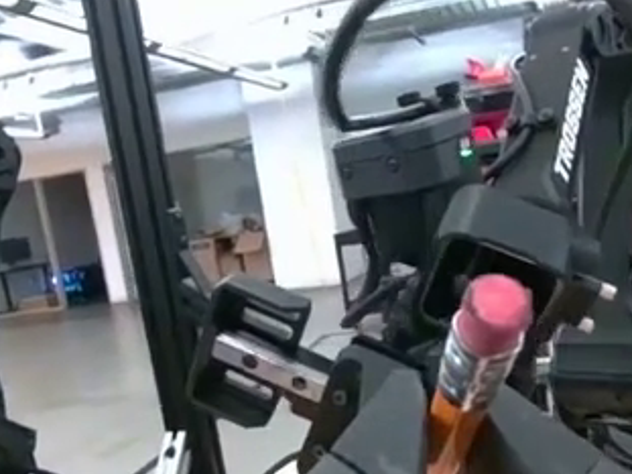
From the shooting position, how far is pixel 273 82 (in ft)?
17.716

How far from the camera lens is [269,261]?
5.480 m

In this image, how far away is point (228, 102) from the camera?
17.941 feet

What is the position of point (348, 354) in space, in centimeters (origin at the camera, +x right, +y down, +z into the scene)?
(1.2, 4.2, 23.1)

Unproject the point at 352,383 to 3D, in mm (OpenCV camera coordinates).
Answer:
(13, 52, 229)

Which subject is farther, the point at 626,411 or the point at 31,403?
the point at 31,403

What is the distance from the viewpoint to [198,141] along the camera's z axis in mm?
5536

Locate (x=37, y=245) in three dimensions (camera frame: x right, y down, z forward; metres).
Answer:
(-2.187, 0.076, 5.425)

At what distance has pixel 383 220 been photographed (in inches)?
11.98

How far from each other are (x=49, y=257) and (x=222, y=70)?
2.017 m

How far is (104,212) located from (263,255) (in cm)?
130.4

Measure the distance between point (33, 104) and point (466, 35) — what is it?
3441 mm

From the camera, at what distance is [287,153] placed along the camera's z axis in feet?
17.693

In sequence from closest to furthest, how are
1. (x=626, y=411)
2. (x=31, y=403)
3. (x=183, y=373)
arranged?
(x=626, y=411) → (x=183, y=373) → (x=31, y=403)

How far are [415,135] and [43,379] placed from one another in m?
5.352

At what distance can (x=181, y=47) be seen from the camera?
17.647 ft

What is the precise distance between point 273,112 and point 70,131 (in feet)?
5.337

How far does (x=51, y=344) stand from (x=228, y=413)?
5.530 m

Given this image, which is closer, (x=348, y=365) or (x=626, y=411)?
(x=348, y=365)

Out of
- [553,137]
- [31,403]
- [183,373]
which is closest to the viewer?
[553,137]

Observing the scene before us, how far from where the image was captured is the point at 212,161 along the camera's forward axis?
18.099ft

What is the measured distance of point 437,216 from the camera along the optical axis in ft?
0.972

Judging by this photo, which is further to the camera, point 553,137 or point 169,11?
point 169,11
